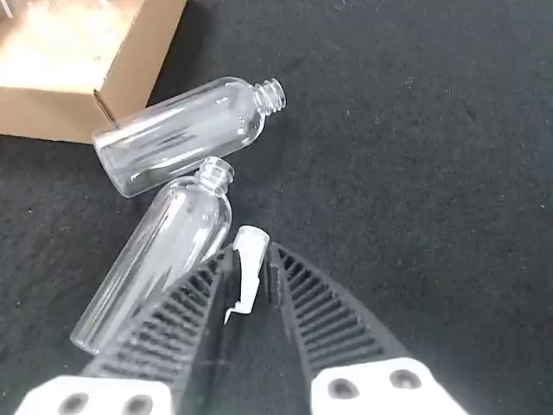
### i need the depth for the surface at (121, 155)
0.213 m

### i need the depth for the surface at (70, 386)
0.077 m

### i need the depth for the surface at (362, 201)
0.228 m

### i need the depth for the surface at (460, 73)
0.268 m

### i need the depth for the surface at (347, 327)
0.098 m

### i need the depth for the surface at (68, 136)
0.252 m

